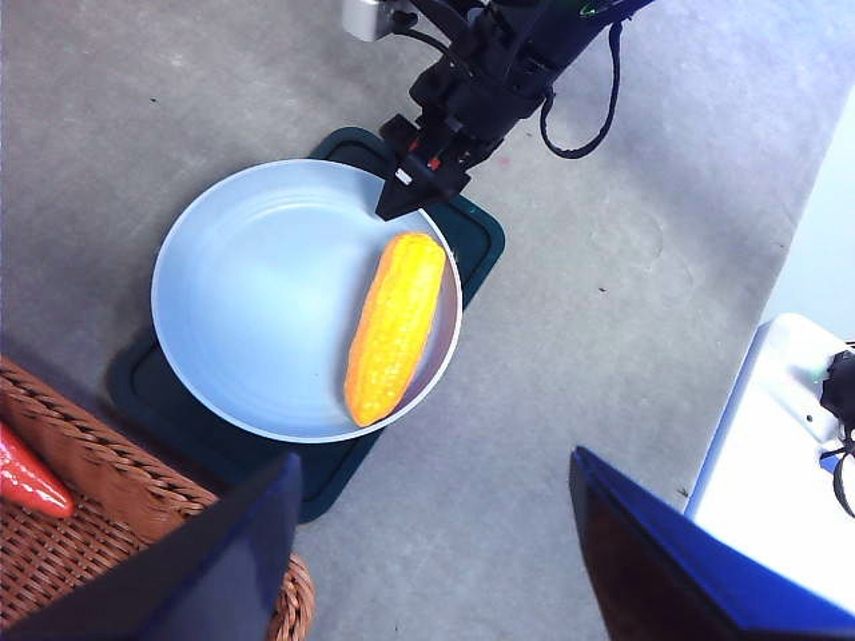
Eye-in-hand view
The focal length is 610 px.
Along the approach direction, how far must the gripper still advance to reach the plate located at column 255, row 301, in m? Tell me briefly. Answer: Around 0.301m to go.
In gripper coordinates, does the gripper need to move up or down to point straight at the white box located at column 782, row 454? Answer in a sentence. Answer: Move the gripper down.
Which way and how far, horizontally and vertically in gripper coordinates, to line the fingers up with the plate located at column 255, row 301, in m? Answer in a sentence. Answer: You'd move 0.129m to the left and 0.066m down.
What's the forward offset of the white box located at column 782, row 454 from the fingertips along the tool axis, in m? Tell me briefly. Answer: About 0.301m, forward only.
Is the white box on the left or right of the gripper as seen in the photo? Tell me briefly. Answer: Confirmed: right.
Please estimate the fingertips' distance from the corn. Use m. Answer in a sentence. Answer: I'd put it at 0.278m.
